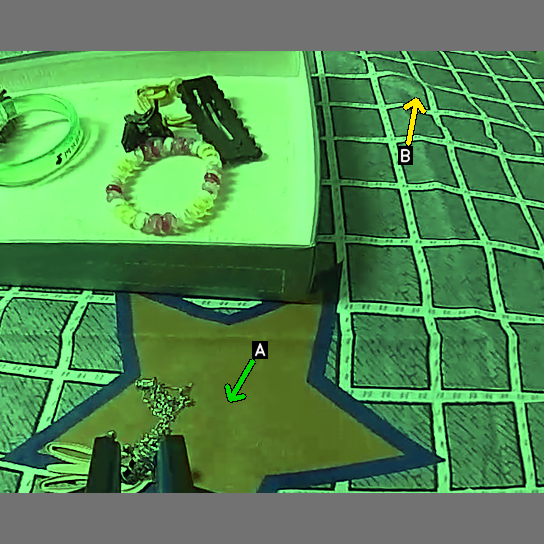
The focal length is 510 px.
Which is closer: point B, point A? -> point A
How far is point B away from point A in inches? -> 10.1
